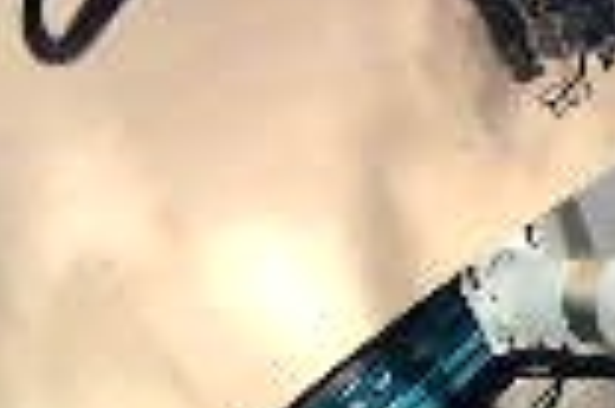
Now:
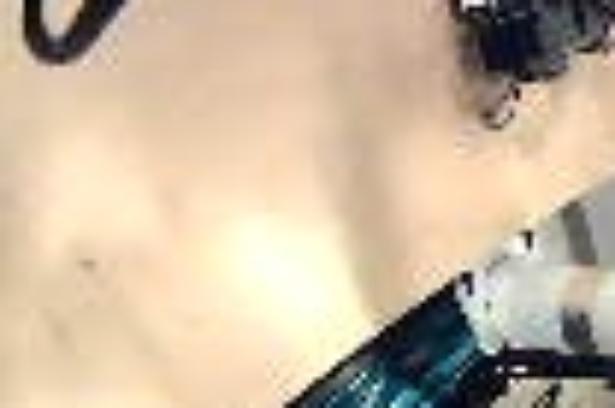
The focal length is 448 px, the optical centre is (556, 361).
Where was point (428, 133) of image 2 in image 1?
[430, 133]
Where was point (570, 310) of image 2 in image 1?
[573, 303]
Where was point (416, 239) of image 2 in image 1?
[419, 238]
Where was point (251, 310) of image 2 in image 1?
[260, 308]
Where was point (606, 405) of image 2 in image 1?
[610, 401]
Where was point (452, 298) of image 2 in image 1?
[457, 292]
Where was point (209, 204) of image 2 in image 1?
[217, 204]
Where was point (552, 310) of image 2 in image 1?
[556, 305]
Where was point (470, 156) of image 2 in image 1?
[472, 155]
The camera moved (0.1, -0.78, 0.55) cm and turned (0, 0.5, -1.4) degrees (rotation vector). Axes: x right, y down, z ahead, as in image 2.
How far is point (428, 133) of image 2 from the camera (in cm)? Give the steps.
Match in image 1: (430, 133)
Lens distortion: too large to triangulate
Depth by eye ≈ 38.3 cm
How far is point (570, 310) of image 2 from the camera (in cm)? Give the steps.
Match in image 1: (573, 303)
Lens distortion: small
Corrected for the turn = (573, 303) rotated by (0, -0.5, 1.4) degrees = (570, 303)
Parallax in y = 303 - 310 = -7 px, too small to triangulate
Depth by eye ≈ 43.7 cm
